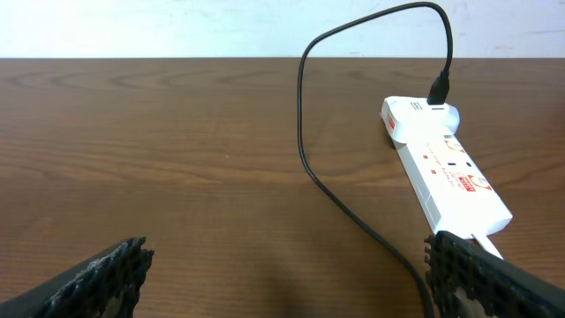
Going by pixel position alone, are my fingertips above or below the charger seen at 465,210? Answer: The fingertips appear below the charger seen at 465,210 in the photo.
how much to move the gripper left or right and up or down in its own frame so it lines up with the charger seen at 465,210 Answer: It's 152 millimetres right and 66 millimetres down.
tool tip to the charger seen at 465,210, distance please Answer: About 208 millimetres from the charger seen at 465,210.
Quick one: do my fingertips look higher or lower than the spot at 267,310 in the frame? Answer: In the frame, the fingertips appear higher than the spot at 267,310.
